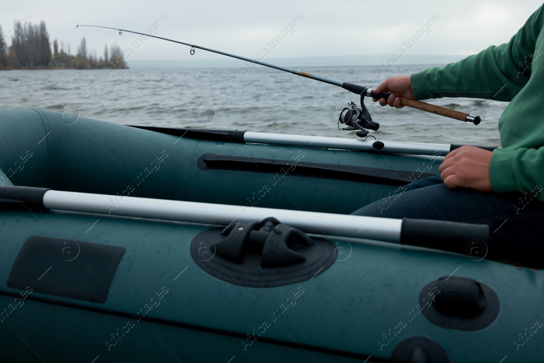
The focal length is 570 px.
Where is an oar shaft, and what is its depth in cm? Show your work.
Pixel: (225, 214)
Edges: (43, 198), (399, 231)
Size in pixels = sqrt((399 - 43)**2 + (231 - 198)**2) = 358 px
Physical size ~ 59.4 cm
Distance = focal length * physical size / size in pixels = 570 * 59.4 / 358 = 94.6 cm
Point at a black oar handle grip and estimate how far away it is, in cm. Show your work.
Pixel: (446, 235)
Edges: (400, 230), (488, 241)
Size in pixels = sqrt((488 - 400)**2 + (241 - 230)**2) = 89 px
Physical size ~ 13.4 cm
Distance = focal length * physical size / size in pixels = 570 * 13.4 / 89 = 85.8 cm
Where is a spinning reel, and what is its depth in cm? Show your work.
Pixel: (357, 118)
Edges: (342, 109), (376, 130)
Size in pixels = sqrt((376 - 342)**2 + (130 - 109)**2) = 40 px
Physical size ~ 10.8 cm
Distance = focal length * physical size / size in pixels = 570 * 10.8 / 40 = 153.9 cm
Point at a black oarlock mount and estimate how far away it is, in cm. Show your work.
Pixel: (261, 253)
Edges: (190, 251), (336, 256)
Size in pixels = sqrt((336 - 190)**2 + (256 - 251)**2) = 146 px
Physical size ~ 22.5 cm
Distance = focal length * physical size / size in pixels = 570 * 22.5 / 146 = 87.8 cm
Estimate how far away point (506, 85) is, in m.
1.09
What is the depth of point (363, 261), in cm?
86.4
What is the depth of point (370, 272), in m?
0.85
